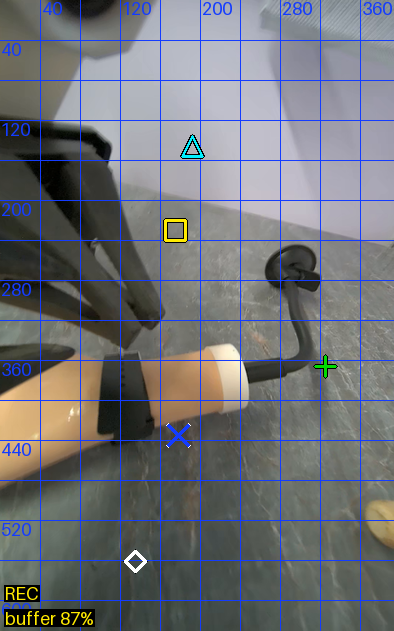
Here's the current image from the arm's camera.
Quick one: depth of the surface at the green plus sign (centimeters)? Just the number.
25.9
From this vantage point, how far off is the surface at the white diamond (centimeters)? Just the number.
13.3
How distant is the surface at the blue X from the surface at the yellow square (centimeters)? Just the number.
34.8
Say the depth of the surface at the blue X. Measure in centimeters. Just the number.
18.3
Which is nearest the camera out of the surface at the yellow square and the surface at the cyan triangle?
surface at the yellow square
